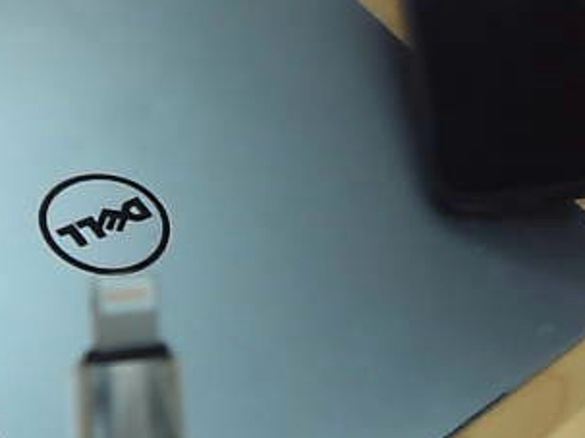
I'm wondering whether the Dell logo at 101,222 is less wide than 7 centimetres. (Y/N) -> Y
